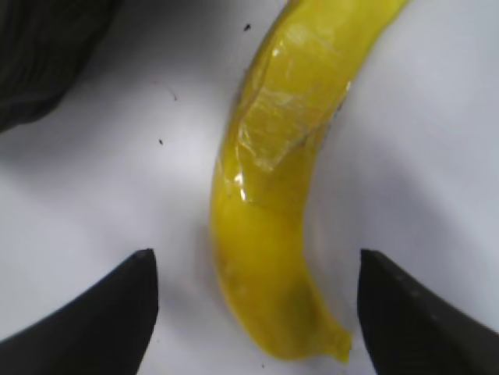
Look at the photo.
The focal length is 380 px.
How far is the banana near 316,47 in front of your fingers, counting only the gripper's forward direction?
0.044 m
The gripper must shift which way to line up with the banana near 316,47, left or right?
right
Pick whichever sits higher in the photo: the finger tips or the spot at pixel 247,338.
the finger tips
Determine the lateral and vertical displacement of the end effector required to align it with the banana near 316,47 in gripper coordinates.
right by 0.021 m, then up by 0.069 m
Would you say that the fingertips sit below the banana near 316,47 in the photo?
yes
